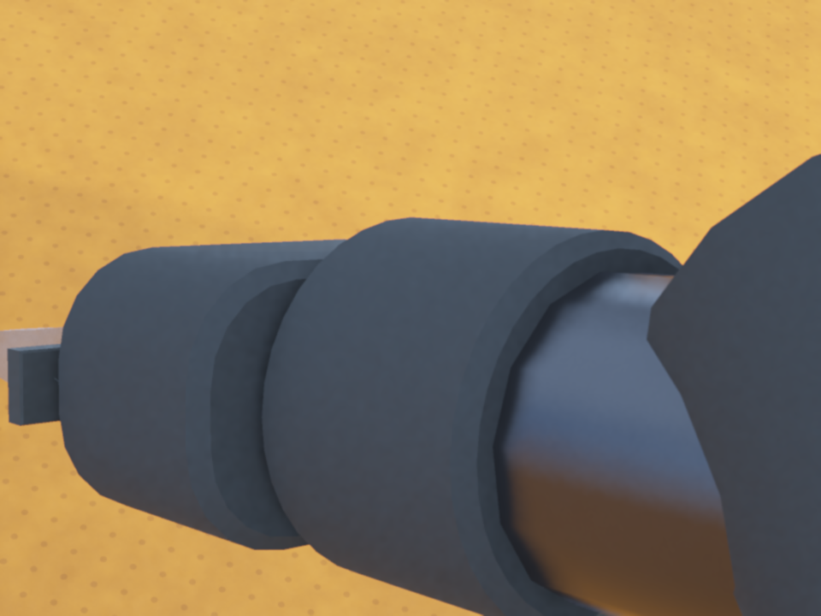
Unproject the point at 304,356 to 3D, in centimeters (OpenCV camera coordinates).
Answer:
(-1.9, 0.9, 27.9)

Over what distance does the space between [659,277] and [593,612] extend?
60 millimetres

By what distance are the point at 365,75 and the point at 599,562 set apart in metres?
1.75

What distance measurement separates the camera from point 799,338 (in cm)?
20.5

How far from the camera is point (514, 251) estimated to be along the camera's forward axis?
26.3 centimetres

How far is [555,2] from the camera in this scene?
2133 mm

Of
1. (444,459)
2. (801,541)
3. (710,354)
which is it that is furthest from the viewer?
(444,459)

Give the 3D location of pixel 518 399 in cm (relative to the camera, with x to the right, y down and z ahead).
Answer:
(1.7, 1.4, 24.8)

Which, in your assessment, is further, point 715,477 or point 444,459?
point 444,459

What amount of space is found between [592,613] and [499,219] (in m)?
1.56

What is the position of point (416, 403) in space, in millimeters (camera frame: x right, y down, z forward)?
(1, 15, 255)

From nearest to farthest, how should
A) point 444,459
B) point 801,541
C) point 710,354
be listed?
point 801,541 → point 710,354 → point 444,459

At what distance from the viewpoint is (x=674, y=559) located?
22.6cm

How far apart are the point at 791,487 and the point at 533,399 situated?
55mm

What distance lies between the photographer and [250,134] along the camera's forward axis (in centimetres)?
184.0

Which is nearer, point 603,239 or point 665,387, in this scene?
point 665,387

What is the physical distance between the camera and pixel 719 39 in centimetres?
214.6

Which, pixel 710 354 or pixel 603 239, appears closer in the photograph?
pixel 710 354

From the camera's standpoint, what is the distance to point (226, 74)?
190.5 cm

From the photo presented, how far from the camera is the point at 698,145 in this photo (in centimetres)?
198.2

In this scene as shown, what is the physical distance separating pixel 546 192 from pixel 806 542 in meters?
1.68

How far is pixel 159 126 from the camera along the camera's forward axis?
182.1 cm

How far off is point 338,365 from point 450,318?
0.082ft
